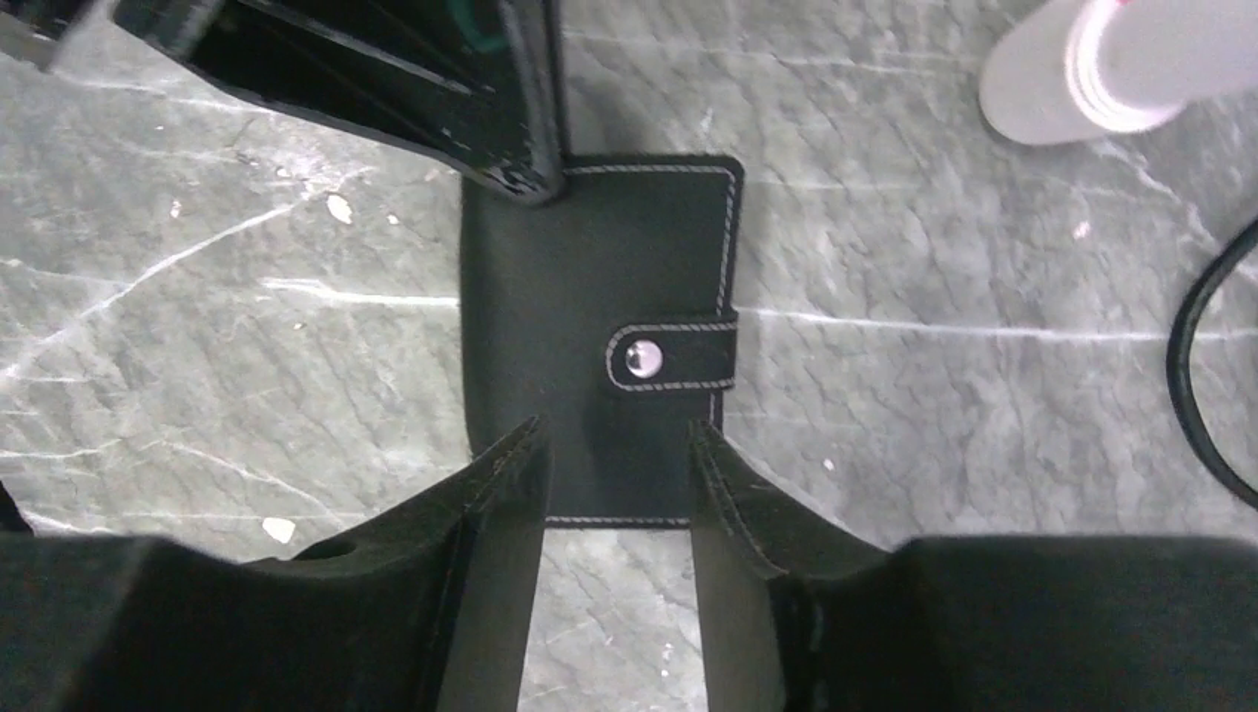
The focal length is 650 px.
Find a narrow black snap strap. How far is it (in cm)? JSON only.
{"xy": [669, 355], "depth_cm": 17.2}
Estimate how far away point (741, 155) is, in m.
0.189
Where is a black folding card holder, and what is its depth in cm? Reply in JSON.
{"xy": [595, 273], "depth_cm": 17.0}
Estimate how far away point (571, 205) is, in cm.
16.5
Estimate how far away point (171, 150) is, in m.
0.180
